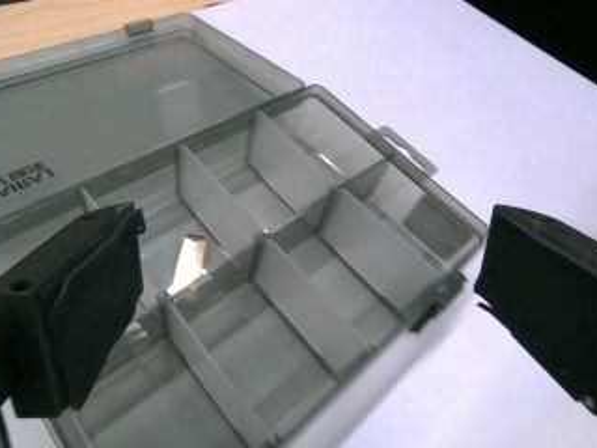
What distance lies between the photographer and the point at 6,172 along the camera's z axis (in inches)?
7.81

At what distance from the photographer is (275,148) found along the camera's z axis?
21.9 centimetres

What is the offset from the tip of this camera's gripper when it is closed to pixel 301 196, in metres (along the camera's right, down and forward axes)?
(-0.005, -0.017, 0.111)

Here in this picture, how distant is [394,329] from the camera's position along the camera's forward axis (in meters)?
0.164

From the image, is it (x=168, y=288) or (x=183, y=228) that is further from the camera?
(x=183, y=228)

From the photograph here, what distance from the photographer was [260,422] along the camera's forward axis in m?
0.130

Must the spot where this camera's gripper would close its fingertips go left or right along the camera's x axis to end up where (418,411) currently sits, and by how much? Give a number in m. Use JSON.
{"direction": "right", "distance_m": 0.049}

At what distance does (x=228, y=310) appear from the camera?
0.192m

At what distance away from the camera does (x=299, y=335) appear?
0.630 feet

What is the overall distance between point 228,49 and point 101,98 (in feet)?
0.315

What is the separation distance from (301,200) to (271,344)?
7.9 centimetres

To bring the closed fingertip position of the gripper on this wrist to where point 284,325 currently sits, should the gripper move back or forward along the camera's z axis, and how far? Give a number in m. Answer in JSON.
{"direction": "forward", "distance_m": 0.083}

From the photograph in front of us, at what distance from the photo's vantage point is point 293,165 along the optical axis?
0.215 metres

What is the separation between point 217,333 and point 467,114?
0.266m

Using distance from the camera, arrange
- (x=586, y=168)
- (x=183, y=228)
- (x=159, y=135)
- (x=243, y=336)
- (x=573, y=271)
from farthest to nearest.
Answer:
(x=586, y=168) → (x=159, y=135) → (x=183, y=228) → (x=243, y=336) → (x=573, y=271)

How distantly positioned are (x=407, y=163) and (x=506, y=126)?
160 mm

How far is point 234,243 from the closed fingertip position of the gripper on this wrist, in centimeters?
9.3

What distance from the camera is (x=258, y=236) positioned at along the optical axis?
6.79 inches

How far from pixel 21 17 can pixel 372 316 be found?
1.109 feet

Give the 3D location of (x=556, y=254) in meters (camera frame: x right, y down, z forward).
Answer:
(0.046, 0.006, 0.074)

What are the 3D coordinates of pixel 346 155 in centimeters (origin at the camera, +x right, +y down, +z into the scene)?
(2.8, -4.1, 24.5)

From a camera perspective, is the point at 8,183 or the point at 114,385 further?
the point at 8,183

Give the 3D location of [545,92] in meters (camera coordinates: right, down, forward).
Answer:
(0.228, -0.122, 0.379)

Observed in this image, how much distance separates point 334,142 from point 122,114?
13.0cm

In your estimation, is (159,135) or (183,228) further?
(159,135)

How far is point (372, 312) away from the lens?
0.208 metres

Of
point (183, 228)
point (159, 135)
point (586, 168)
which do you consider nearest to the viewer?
point (183, 228)
